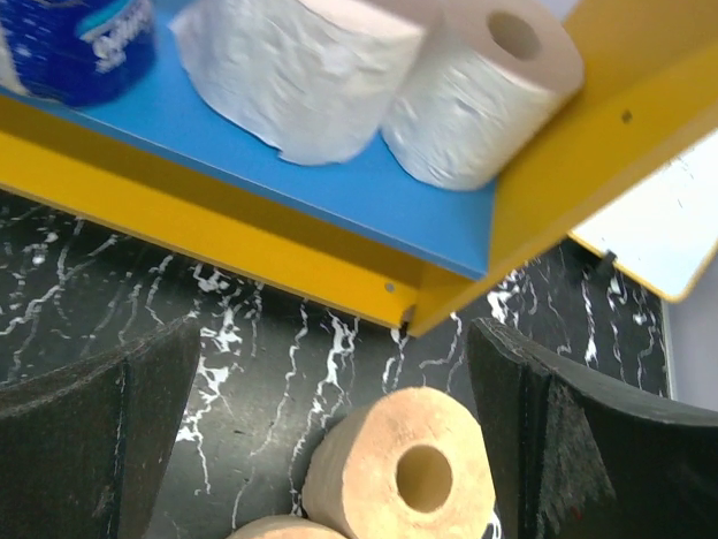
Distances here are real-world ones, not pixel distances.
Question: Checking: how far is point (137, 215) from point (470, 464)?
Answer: Estimated: 33.8 cm.

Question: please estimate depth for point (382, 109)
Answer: 29.9 cm.

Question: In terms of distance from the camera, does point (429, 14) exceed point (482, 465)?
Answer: Nope.

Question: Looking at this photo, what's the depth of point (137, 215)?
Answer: It's about 39.8 cm away.

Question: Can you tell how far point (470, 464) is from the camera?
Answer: I'd estimate 29.9 cm.

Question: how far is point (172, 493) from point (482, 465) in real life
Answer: roughly 22.5 cm

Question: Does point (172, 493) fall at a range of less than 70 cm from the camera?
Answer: Yep.

